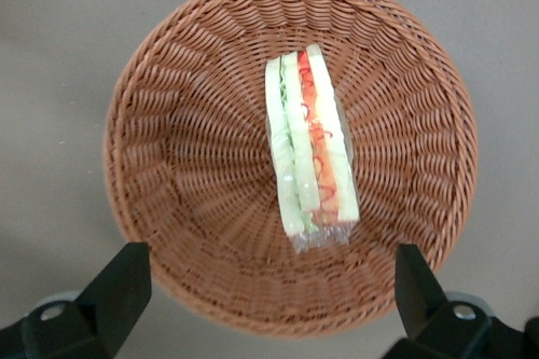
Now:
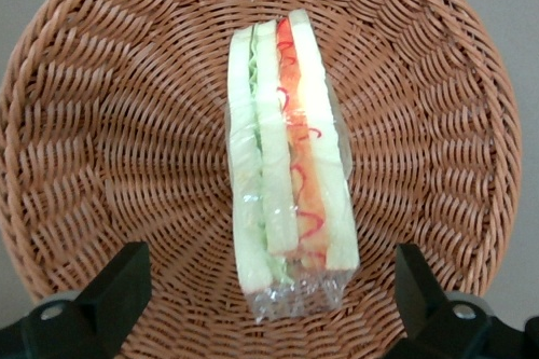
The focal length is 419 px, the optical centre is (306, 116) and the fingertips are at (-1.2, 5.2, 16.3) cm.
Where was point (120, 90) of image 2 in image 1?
[184, 105]
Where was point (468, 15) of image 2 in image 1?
[435, 46]
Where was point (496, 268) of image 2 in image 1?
[462, 226]
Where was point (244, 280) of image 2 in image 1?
[287, 229]
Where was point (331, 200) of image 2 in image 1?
[339, 177]
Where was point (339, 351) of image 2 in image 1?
[351, 290]
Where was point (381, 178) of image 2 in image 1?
[378, 163]
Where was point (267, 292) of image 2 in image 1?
[302, 236]
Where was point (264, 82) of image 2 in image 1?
[292, 99]
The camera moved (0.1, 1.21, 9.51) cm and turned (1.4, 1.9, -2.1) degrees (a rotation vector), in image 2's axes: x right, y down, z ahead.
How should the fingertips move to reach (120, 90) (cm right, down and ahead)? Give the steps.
Match in image 1: (184, 105)
Lens distortion: small
Corrected for the turn = (184, 105) rotated by (-1.4, -1.9, 2.1) degrees = (169, 110)
Disparity in x = 169 - 120 = 49 px
Pixels from centre = 169 - 306 = -137 px
Depth = (focal length · move right - pixels from centre · move ahead) / disparity = (419 · 0.1 - (-137) · 9.51) / 49 = (41.9 - (-1302.87)) / 49 = 1344.77 / 49 = 27.4 cm
Right of the camera = (x - centre x) · depth / focal length = (120 - 306) · 27.4 / 419 = -12.2 cm
Down from the camera = (y - centre y) · depth / focal length = (90 - 116) · 27.4 / 419 = -1.7 cm
Offset = (right, down, depth) - fingertips = (-12.2, -1.7, 27.4) - (-1.2, 5.2, 16.3) = (-11.0, -6.9, 11.1) cm
Is that point where the fingertips would close? no
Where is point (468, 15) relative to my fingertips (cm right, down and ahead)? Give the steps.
Match in image 1: (435, 46)
Lens distortion: small
Corrected for the turn = (435, 46) rotated by (-1.4, -1.9, 2.1) degrees = (422, 62)
Disparity in y = 62 - 15 = 47 px
Pixels from centre = 62 - 116 = -54 px
Depth = (focal length · move down - pixels from centre · move ahead) / disparity = (419 · 1.21 - (-54) · 9.51) / 47 = (506.99 - (-513.54)) / 47 = 1020.53 / 47 = 21.7 cm
Right of the camera = (x - centre x) · depth / focal length = (468 - 306) · 21.7 / 419 = 8.4 cm
Down from the camera = (y - centre y) · depth / focal length = (15 - 116) · 21.7 / 419 = -5.2 cm
Offset = (right, down, depth) - fingertips = (8.4, -5.2, 21.7) - (-1.2, 5.2, 16.3) = (9.6, -10.4, 5.4) cm
Is that point where the fingertips would close? no
